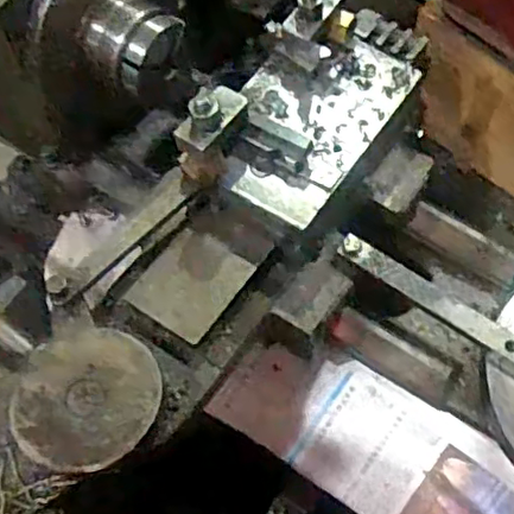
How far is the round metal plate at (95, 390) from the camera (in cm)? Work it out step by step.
Endpoints: (10, 401), (162, 401)
True size ≈ 10.1 cm
Apparent size = 162 - 10 = 152 px
Focal length ≈ 700 px
Distance = focal length * true size / apparent size = 700 * 10.1 / 152 = 46.5 cm
